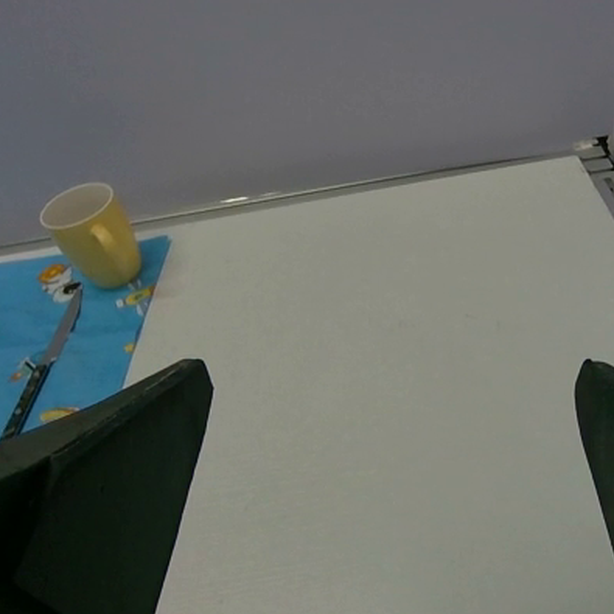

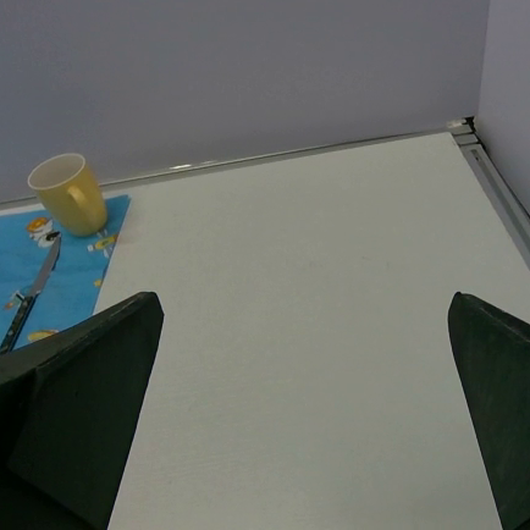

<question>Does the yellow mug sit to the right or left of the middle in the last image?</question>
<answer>left</answer>
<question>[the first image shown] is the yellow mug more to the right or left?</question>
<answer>left</answer>
